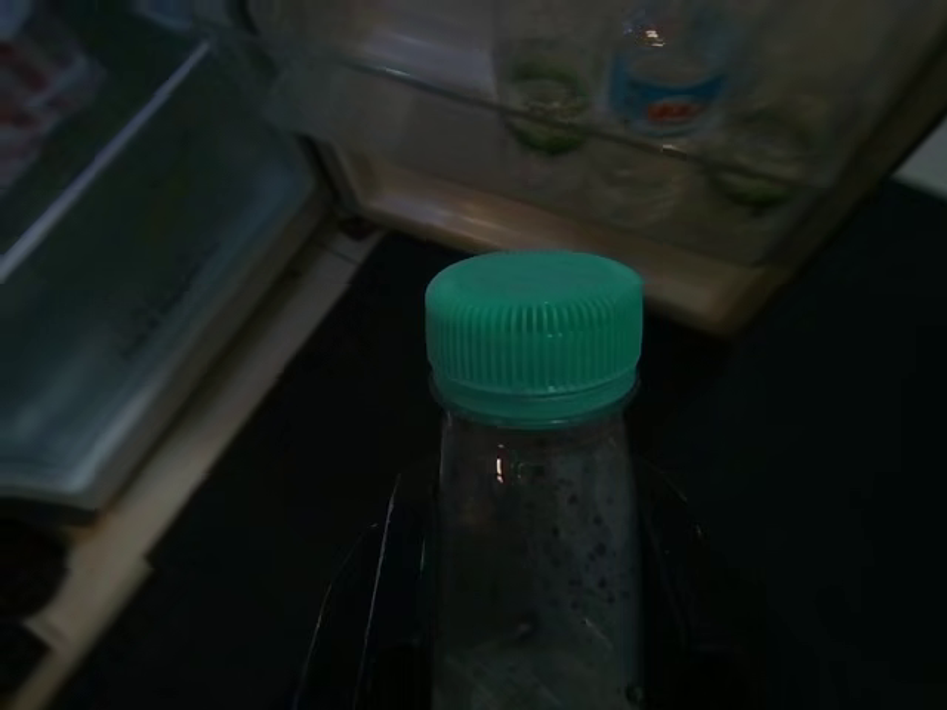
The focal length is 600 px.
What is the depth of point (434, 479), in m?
0.09
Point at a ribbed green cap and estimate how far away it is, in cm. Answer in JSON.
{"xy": [533, 335], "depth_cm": 7.0}
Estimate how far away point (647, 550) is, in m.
0.08
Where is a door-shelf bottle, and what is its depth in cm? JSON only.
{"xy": [675, 90], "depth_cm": 31.6}
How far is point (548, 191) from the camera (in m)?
0.43
